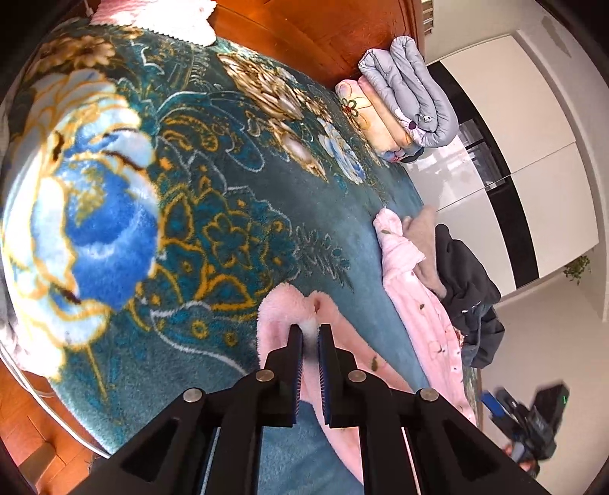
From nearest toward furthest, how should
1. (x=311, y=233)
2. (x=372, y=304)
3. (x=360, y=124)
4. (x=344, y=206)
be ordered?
(x=311, y=233) < (x=372, y=304) < (x=344, y=206) < (x=360, y=124)

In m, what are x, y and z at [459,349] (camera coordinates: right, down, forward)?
(0.370, 0.198, 0.463)

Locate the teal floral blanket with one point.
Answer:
(228, 190)

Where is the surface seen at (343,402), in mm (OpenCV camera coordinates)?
(12, 44, 68)

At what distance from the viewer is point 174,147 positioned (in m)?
0.140

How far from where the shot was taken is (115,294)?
0.085 metres

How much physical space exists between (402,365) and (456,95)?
13.278 feet

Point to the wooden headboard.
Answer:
(305,30)

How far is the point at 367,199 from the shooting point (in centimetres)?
48.1

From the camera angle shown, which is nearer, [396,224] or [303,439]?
[303,439]

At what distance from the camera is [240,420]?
55 mm

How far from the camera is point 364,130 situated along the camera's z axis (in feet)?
2.655

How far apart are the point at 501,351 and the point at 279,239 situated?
10.950ft

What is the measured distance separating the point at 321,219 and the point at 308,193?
0.125 ft

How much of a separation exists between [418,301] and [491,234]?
1768mm

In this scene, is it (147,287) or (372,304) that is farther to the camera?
(372,304)

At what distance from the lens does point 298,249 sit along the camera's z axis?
0.216 metres

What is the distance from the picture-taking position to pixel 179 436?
0.045m

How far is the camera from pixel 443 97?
0.569 metres
